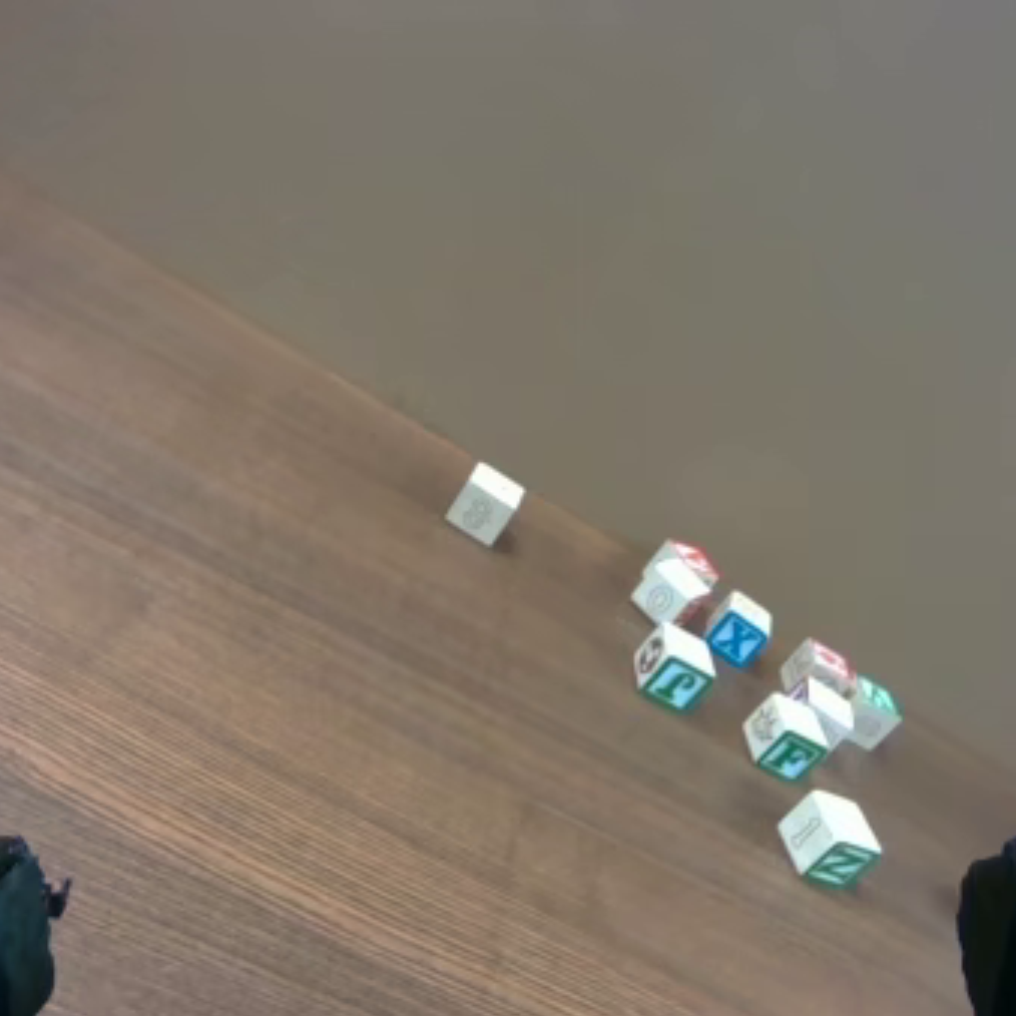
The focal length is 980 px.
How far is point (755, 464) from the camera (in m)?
0.63
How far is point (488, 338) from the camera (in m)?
0.61
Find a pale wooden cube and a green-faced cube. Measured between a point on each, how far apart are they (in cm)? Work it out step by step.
Pale wooden cube: at (783, 725), depth ≈ 51.2 cm
Green-faced cube: at (831, 840), depth ≈ 45.0 cm
Difference across the image ≈ 4.2 cm
Depth difference = 51.2 − 45.0 = 6.2 cm
Straight-line distance = √(difference across the image² + depth difference²) = √(4.2² + 6.2²) = 7.5 cm
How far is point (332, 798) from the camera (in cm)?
33.9
